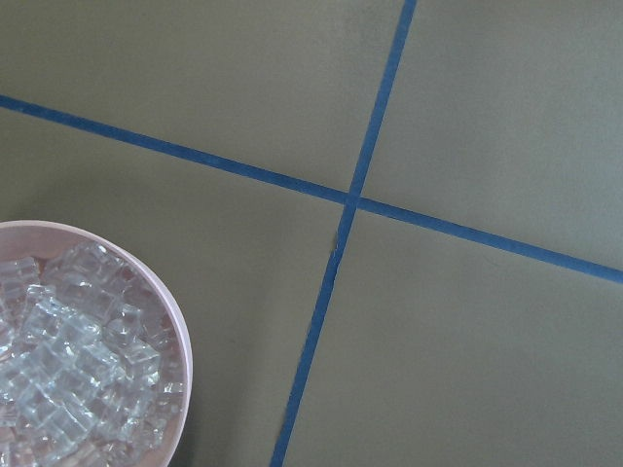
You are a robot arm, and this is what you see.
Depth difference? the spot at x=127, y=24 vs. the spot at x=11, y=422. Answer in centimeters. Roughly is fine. 7 cm
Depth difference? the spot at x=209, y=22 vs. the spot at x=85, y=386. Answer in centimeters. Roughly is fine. 7 cm
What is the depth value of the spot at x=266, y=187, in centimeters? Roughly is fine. 38 cm
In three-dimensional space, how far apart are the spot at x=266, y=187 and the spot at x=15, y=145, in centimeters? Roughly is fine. 22 cm
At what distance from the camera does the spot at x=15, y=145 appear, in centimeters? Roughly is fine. 38 cm
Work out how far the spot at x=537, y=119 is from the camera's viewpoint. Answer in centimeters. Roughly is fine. 38 cm
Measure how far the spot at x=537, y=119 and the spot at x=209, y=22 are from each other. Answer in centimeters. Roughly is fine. 29 cm
